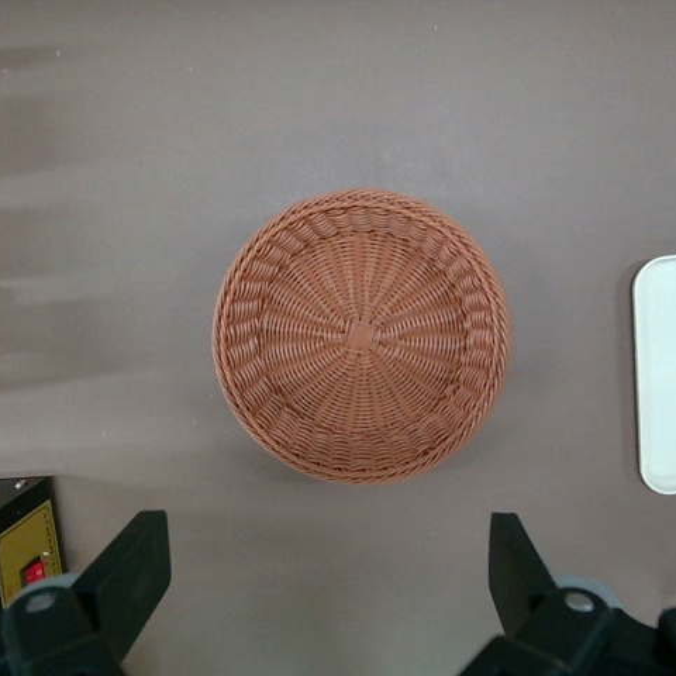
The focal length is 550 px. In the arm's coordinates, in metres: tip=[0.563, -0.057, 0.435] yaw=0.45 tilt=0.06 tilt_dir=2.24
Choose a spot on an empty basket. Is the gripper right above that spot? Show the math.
Empty basket: pixel (359, 337)
Where the gripper would land: (365, 350)
Error right in the picture ≈ -0.006 m
Error up in the picture ≈ 0.014 m
Picture right, in the arm's axes = (cos(yaw), sin(yaw)) = (cos(0.45), sin(0.45)) = (0.900, 0.435)
Picture up, in the arm's axes = (-sin(yaw), cos(yaw)) = (-0.435, 0.900)
Move = error right × picture right + error up × picture up = -0.006 × (0.900, 0.435) + 0.014 × (-0.435, 0.900) = (-0.011, 0.010) m
Goal = tip + move = (0.563, -0.057) + (-0.011, 0.010) = (0.552, -0.047) m
Length of the move = √((-0.011)² + 0.010²) = 0.015 m
Lined up (within 0.02 m)? 0.015 < 0.02, so yes
